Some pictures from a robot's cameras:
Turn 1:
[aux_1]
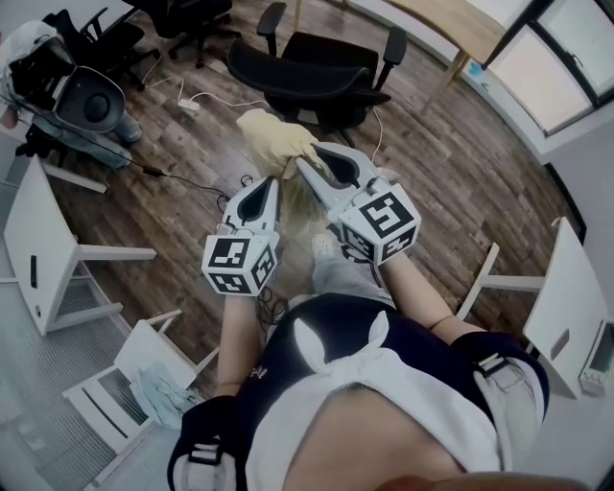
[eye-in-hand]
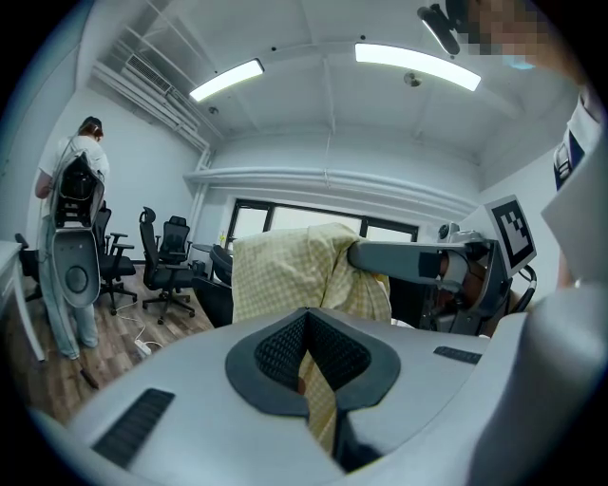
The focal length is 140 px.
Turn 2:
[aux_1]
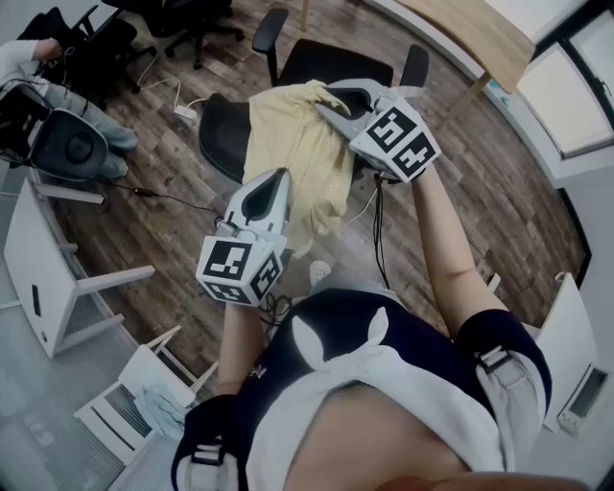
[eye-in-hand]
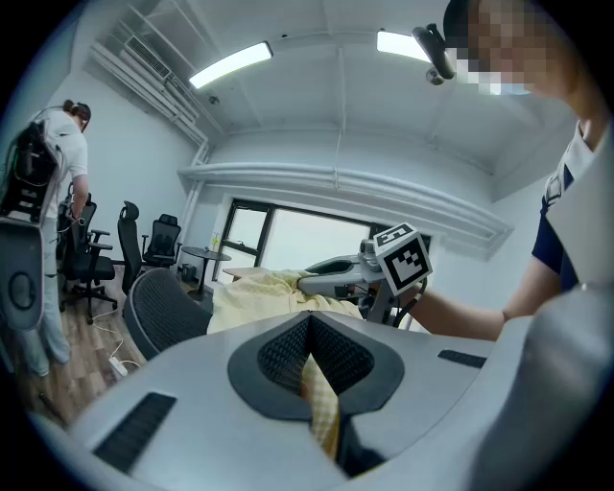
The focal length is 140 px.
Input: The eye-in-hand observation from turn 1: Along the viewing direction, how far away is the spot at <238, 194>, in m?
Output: 2.93
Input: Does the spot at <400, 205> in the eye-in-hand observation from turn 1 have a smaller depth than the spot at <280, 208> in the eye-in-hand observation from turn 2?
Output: Yes
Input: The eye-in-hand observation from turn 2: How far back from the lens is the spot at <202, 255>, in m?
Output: 1.91
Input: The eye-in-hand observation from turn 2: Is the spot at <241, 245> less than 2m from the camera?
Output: No
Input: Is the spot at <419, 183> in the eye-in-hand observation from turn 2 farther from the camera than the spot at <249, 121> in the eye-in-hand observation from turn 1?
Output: No
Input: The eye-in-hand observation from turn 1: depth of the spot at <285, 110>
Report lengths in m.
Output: 2.20
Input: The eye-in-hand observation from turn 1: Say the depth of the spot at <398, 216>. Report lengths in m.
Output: 2.11
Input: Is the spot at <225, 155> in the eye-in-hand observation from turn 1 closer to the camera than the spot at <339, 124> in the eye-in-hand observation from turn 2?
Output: No
